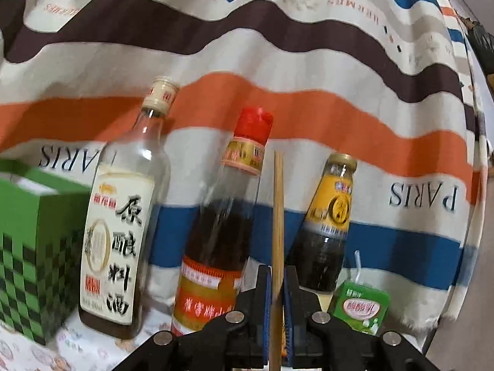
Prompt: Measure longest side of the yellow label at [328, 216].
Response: I'd say 0.062m.

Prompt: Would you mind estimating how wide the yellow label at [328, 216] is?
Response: 0.041m

